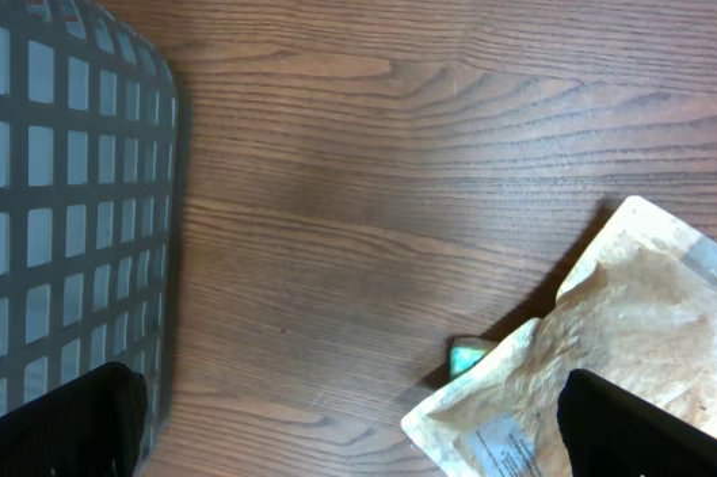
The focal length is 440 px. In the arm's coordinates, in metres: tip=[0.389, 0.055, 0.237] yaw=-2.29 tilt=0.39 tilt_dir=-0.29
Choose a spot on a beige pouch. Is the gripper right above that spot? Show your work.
Beige pouch: at (660, 321)
Where the gripper would land: (400, 248)
Error right in the image ≈ 0.145 m
Error up in the image ≈ -0.026 m
Image right, in the arm's axes = (cos(yaw), sin(yaw)) = (cos(-2.29), sin(-2.29)) = (-0.659, -0.752)
Image up, in the arm's axes = (-sin(yaw), cos(yaw)) = (0.752, -0.659)
Move = error right * image right + error up * image up = 0.145 * (-0.659, -0.752) + (-0.026) * (0.752, -0.659) = (-0.115, -0.092) m
Goal = tip + move = (0.389, 0.055) + (-0.115, -0.092) = (0.274, -0.037) m
Distance to move = sqrt((-0.115)^2 + (-0.092)^2) = 0.147 m
Lined up (within 0.02 m)? 0.147 >= 0.02, so no
